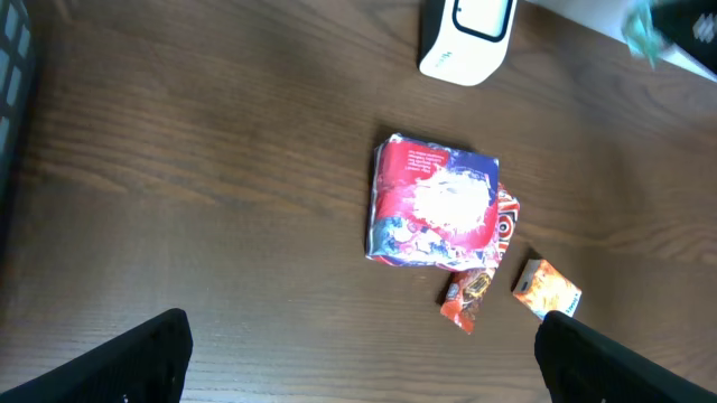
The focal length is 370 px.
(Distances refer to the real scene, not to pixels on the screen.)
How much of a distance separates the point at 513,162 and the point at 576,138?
131 millimetres

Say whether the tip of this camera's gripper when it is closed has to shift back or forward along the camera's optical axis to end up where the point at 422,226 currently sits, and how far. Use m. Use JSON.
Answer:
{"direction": "forward", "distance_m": 0.242}

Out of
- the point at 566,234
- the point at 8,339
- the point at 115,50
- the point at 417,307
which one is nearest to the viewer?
the point at 8,339

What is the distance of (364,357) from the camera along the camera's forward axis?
36.2 cm

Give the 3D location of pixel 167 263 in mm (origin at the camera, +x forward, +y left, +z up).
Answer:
(310, 167, -53)

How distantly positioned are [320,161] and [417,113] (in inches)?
5.29

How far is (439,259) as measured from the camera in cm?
34.3

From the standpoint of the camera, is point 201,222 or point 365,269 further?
point 365,269

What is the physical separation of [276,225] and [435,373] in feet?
0.756

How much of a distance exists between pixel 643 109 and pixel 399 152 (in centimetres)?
50.4

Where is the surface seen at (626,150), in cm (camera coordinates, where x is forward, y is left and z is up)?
(56.2, -41.3, 8.1)

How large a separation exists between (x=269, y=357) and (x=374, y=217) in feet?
0.528

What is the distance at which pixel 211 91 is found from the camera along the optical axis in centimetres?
34.4

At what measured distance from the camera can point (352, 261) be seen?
1.217 feet

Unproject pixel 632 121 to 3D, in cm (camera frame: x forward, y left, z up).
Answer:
(57.7, -43.4, 13.0)

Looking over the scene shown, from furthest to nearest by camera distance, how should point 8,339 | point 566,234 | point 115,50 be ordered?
1. point 566,234
2. point 115,50
3. point 8,339

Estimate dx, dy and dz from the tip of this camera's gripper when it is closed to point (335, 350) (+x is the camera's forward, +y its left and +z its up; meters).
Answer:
(0.257, 0.025, -0.110)

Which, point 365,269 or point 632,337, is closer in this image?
point 365,269

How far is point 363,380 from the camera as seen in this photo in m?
0.358

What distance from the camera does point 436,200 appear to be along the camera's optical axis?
346mm

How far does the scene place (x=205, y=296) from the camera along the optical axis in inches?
12.48

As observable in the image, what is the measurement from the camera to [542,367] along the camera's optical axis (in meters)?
0.093

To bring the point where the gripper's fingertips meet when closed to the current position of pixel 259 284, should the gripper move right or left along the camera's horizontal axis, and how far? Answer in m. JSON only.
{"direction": "left", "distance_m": 0.093}

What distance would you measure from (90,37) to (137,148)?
10.5 cm

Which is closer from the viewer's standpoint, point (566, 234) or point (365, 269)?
point (365, 269)

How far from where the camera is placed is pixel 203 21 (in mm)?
351

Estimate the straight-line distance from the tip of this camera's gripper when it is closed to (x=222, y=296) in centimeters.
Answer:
26.3
